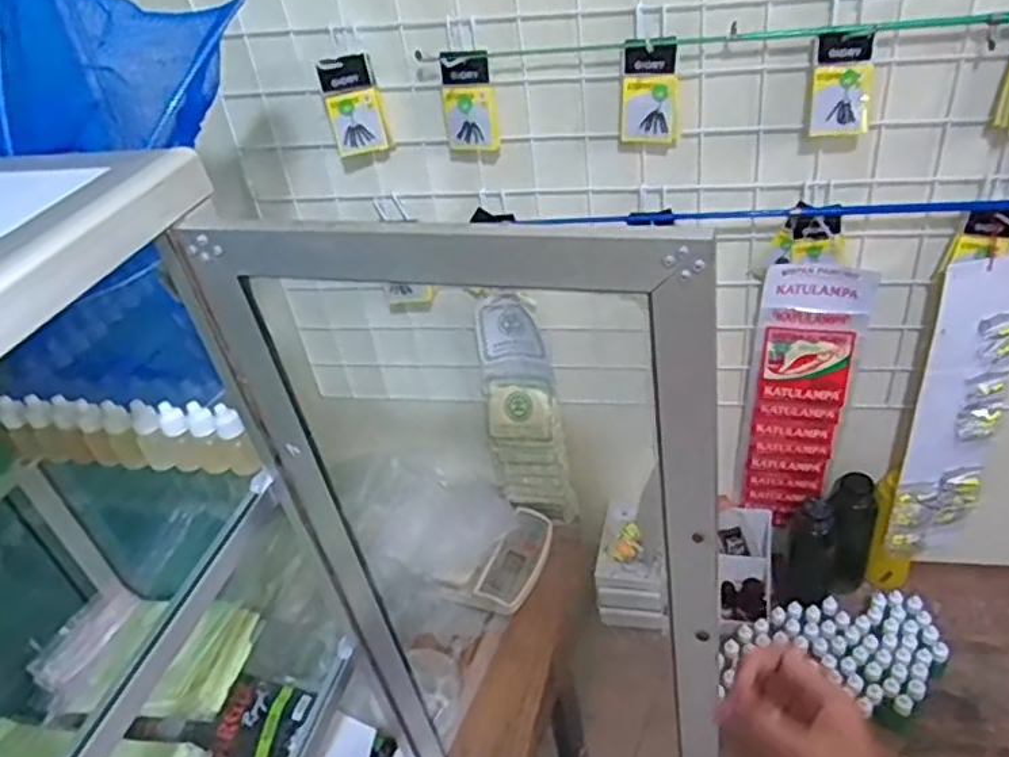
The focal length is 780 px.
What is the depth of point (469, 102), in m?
0.776
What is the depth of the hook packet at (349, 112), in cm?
79.8
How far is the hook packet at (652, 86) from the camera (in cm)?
75.7
